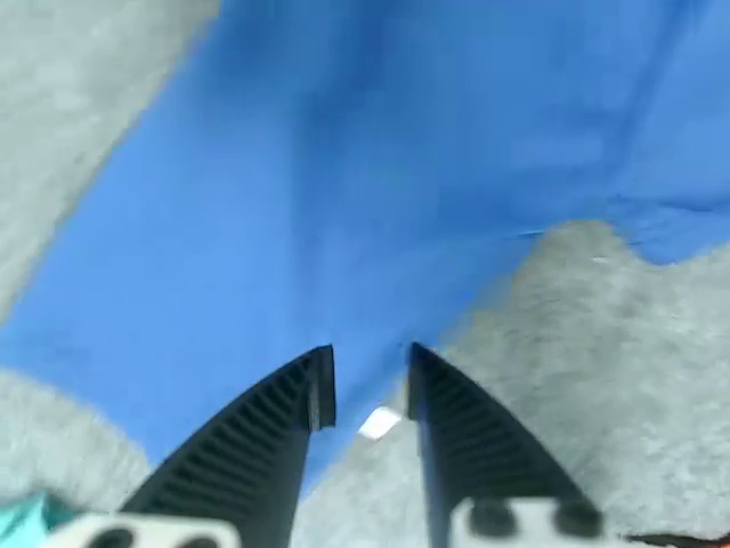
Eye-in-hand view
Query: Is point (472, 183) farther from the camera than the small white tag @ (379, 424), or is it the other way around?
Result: The small white tag @ (379, 424)
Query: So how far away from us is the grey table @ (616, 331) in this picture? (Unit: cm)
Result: Approximately 21.4 centimeters
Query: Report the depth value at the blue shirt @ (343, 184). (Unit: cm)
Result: Approximately 19.7 centimeters
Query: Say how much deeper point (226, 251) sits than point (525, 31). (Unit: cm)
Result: Approximately 2.9 centimeters
